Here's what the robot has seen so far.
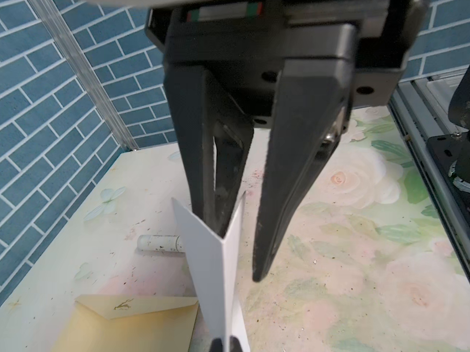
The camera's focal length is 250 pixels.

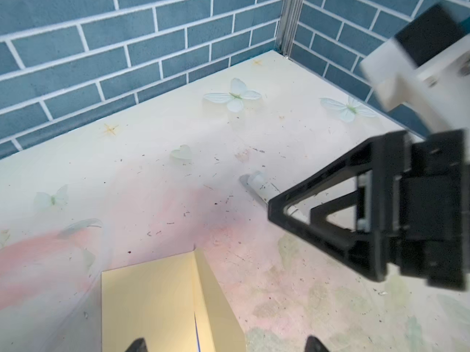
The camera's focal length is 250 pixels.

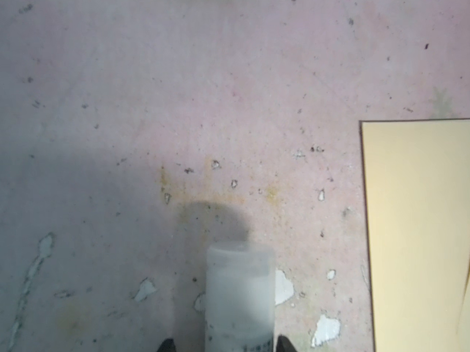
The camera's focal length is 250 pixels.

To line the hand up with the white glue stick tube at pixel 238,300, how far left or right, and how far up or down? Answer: Right by 0.2 inches and up by 1.0 inches.
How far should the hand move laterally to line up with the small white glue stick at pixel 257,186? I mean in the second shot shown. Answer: Right by 2.1 inches.
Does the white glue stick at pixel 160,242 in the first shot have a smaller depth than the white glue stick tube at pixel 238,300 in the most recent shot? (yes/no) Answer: No.
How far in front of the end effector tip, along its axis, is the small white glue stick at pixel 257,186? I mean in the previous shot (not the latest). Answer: Around 10.6 inches.
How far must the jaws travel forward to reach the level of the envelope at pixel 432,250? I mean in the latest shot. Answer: Around 1.9 inches.
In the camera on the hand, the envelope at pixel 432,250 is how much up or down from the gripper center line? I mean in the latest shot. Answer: Up by 0.3 inches.
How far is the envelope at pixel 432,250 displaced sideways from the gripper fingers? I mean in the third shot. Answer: Right by 4.6 inches.
